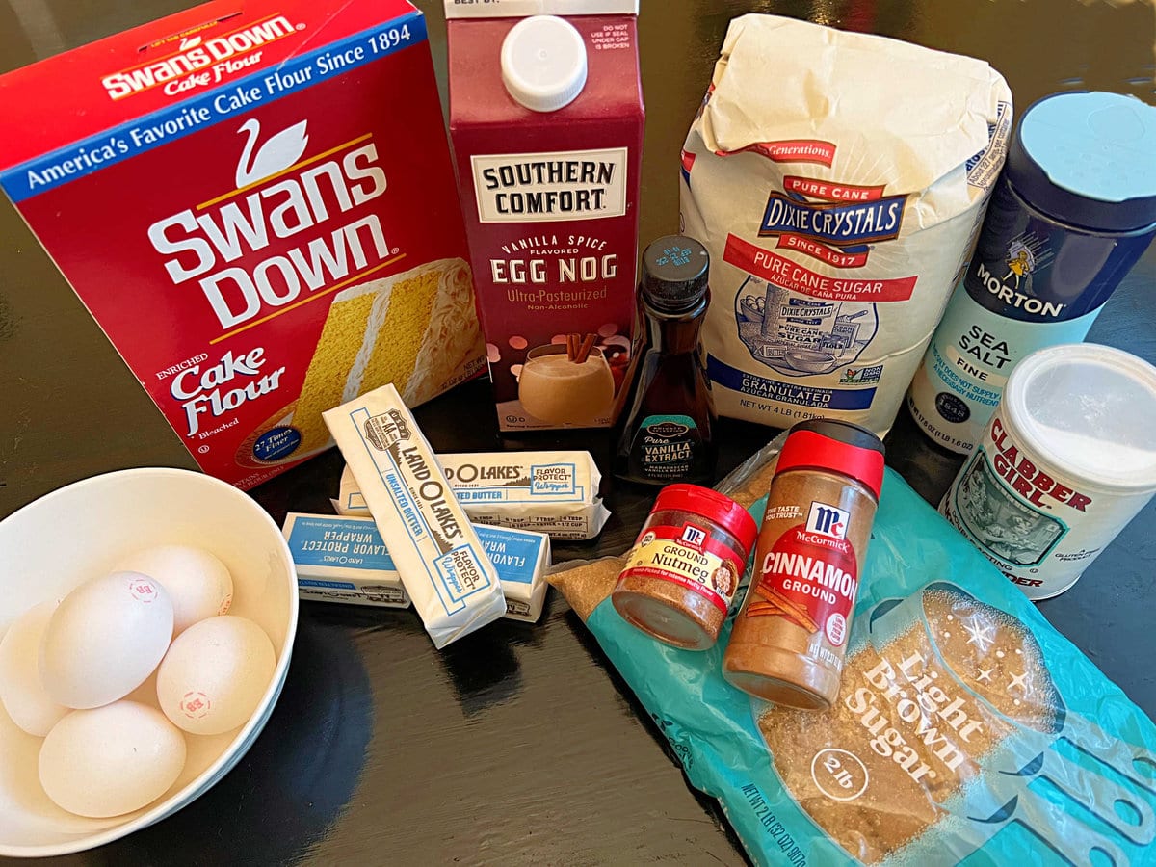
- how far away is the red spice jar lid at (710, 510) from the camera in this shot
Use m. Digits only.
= 0.510
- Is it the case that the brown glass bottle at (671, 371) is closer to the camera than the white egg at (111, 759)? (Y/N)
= N
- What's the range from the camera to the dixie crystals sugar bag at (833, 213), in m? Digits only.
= 0.507
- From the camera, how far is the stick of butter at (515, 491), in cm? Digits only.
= 56.1
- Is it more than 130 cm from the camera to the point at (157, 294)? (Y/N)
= N
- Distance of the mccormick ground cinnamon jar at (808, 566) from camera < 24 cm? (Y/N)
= N
